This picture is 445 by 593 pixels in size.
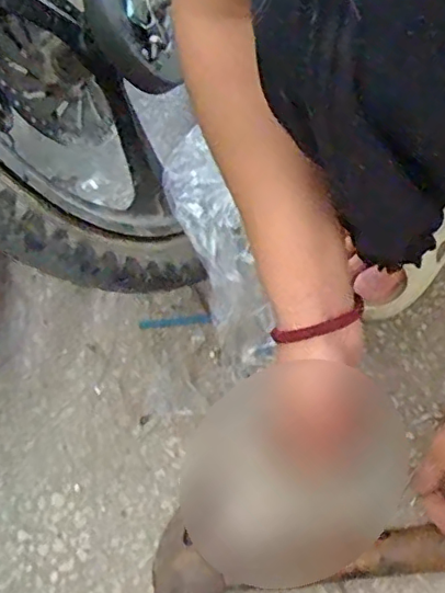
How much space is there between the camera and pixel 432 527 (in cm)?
45.1

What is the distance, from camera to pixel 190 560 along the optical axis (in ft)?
1.46

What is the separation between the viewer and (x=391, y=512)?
0.47m

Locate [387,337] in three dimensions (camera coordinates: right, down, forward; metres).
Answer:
(0.142, 0.035, 0.526)

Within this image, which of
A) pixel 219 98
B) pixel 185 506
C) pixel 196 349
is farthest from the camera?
pixel 196 349

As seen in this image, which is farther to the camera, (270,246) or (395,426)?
(395,426)

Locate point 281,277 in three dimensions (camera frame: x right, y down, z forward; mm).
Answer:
(38, -12, 396)

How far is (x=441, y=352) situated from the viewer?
1.708 feet

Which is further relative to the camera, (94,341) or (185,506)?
(94,341)

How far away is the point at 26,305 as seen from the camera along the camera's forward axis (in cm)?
55.1

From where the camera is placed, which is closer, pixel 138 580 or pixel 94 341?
pixel 138 580

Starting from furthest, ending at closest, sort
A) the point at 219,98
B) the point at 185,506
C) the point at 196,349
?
1. the point at 196,349
2. the point at 185,506
3. the point at 219,98

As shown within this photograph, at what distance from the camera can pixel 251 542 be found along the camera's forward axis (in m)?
0.46

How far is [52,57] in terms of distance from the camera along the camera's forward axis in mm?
489

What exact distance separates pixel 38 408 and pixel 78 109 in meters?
0.25

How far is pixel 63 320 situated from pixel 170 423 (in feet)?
0.44

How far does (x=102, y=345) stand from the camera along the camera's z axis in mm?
537

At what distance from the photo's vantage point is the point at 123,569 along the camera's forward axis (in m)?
0.47

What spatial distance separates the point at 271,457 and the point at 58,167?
13.57 inches

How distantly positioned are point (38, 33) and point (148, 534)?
15.51 inches

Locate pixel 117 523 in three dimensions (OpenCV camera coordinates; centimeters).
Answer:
(-7.8, 17.1, 48.2)

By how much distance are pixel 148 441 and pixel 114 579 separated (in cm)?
10.0

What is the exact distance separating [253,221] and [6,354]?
0.27 meters
